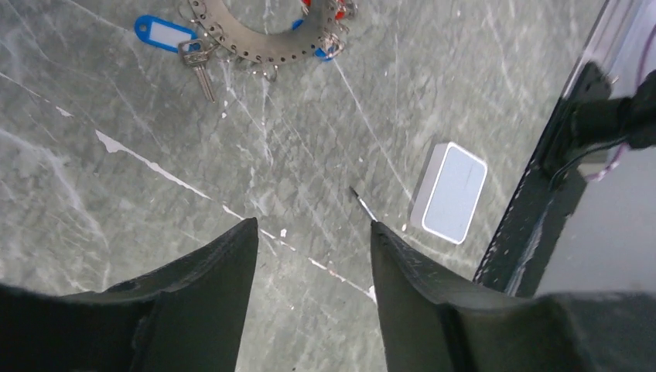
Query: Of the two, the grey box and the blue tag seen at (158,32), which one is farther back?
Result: the grey box
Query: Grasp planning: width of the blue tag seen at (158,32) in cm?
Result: 2.3 centimetres
